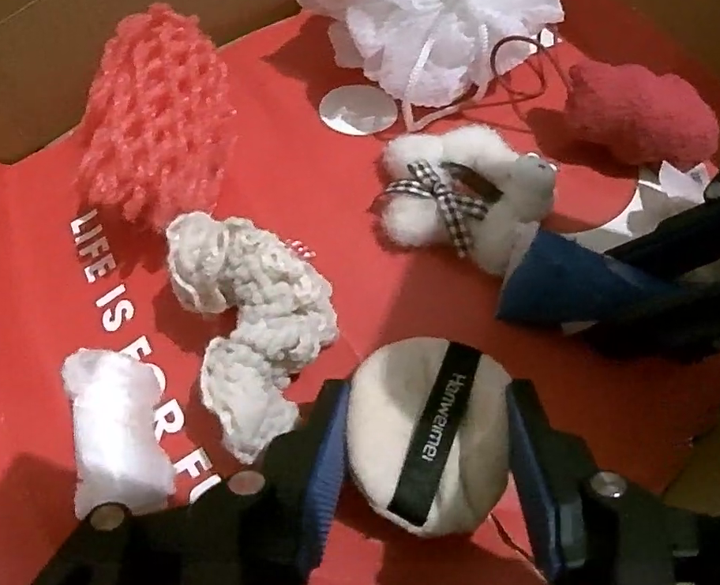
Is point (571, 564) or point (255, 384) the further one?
point (255, 384)

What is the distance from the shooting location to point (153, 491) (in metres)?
0.116

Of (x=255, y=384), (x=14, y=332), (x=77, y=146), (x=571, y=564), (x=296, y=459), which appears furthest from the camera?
(x=77, y=146)

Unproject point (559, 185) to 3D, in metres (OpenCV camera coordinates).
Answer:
(0.075, -0.040, 0.169)

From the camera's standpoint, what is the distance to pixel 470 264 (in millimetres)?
155

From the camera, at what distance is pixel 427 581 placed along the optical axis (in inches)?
4.48

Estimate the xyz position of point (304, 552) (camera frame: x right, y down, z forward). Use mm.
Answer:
(-11, 43, 73)

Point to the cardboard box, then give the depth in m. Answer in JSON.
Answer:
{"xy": [31, 275], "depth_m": 0.157}

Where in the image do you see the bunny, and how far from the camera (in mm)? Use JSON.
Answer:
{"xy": [467, 196], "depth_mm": 149}

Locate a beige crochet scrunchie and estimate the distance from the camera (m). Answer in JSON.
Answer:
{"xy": [253, 307], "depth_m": 0.114}

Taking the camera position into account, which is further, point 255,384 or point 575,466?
point 255,384

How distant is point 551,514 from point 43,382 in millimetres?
155

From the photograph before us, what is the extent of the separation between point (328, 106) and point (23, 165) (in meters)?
0.146

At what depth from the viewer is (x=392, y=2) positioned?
14.8cm

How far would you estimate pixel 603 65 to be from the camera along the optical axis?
0.509 ft

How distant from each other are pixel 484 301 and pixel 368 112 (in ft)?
0.297

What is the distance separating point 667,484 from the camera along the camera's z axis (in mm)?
116

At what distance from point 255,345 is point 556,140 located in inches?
5.70

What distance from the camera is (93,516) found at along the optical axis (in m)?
0.071

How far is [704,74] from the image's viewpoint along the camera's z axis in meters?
0.172

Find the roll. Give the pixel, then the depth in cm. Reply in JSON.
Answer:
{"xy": [570, 283], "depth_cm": 13.1}

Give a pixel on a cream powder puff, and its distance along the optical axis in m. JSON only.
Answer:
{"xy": [427, 442], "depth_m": 0.109}
